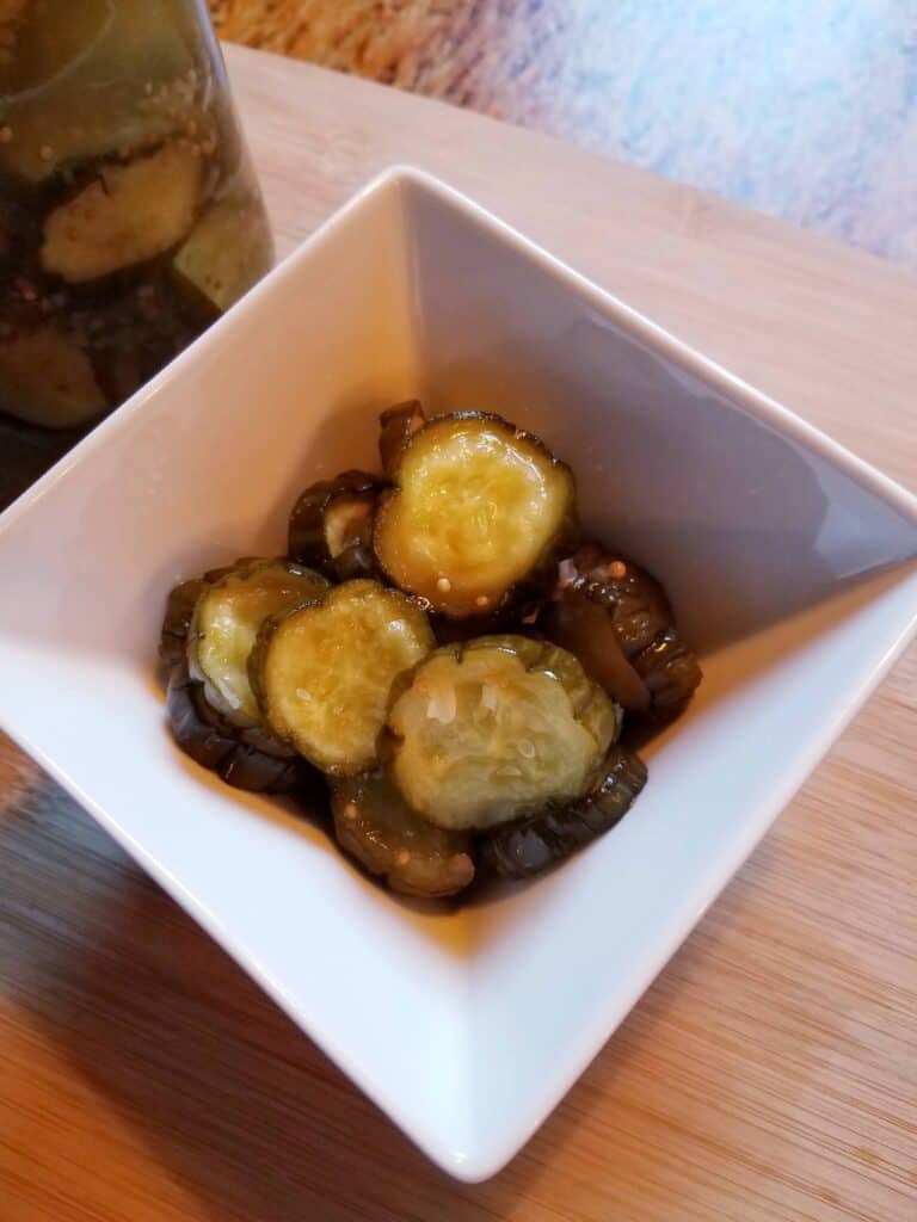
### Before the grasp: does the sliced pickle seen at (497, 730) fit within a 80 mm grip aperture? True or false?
true

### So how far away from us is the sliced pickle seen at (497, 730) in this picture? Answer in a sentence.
Looking through the camera, the sliced pickle seen at (497, 730) is about 292 mm away.

